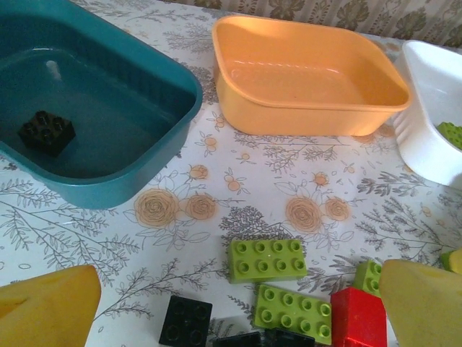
Operator: Is the orange tray at (291, 77) right or left of the gripper's fingertips from this viewpoint?
Robot: right
Operator: Which horizontal direction in the frame leads the dark teal tray at (131, 101) to the lime green lego at (278, 259)?
Robot: right
Operator: The orange tray at (291, 77) is the goal: which vertical direction on screen gets the green brick at (299, 314) there?
Robot: up
Operator: Which way, right or left, must a person slide the green brick at (299, 314) in this image to put it in line with the gripper?
Robot: left
